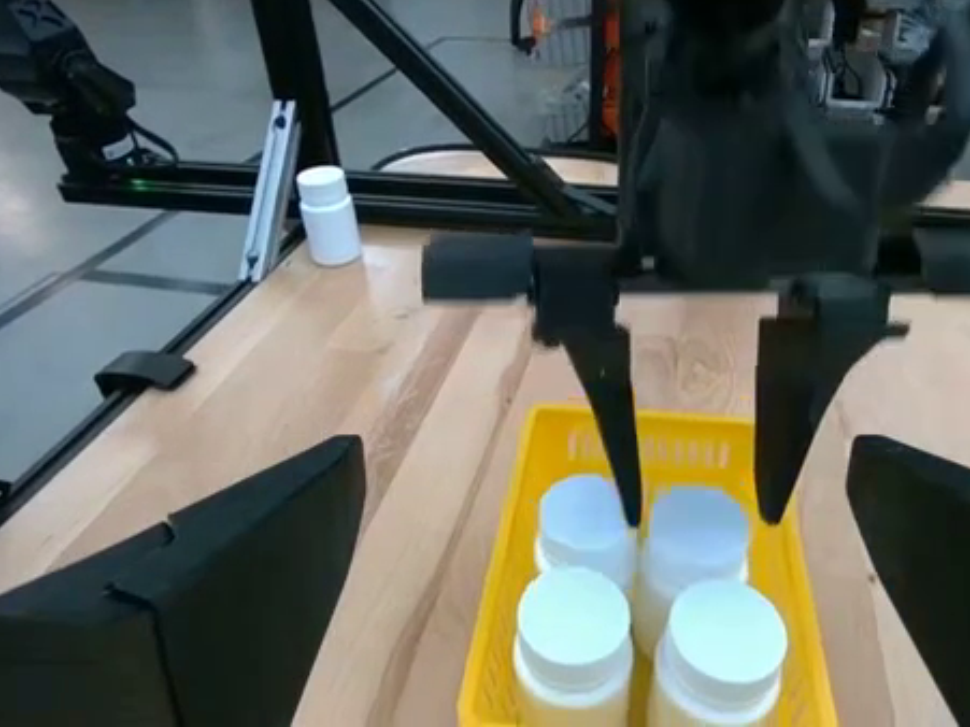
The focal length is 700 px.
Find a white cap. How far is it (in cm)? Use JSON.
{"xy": [573, 607], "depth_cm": 22.1}
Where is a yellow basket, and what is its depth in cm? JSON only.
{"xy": [693, 448], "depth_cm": 31.9}
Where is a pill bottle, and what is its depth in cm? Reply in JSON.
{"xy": [697, 521], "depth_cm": 25.0}
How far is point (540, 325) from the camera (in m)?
0.213
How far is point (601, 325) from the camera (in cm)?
21.3
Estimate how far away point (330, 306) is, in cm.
51.0
